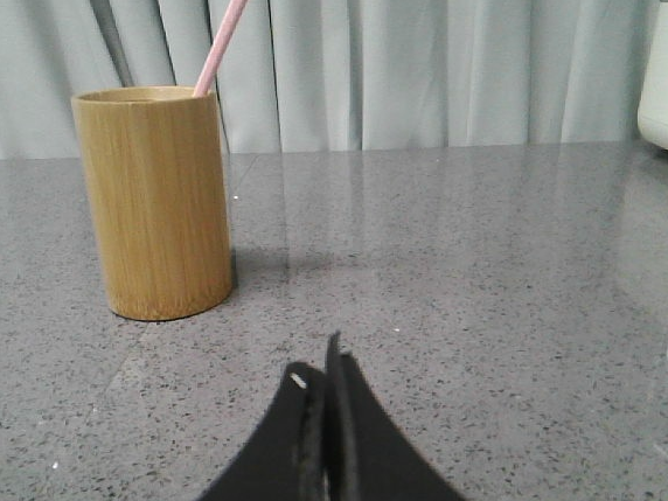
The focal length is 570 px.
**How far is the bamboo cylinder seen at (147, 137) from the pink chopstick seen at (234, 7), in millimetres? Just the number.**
83

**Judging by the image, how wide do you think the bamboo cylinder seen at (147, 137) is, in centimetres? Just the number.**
7.7

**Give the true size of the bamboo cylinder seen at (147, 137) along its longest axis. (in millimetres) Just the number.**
150

